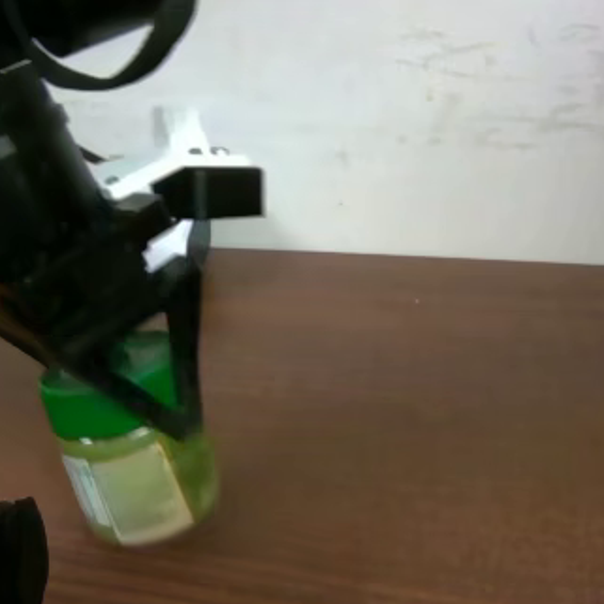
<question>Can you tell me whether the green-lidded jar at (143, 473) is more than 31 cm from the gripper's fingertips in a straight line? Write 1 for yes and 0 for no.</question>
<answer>0</answer>
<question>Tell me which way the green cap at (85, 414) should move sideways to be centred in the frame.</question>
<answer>right</answer>
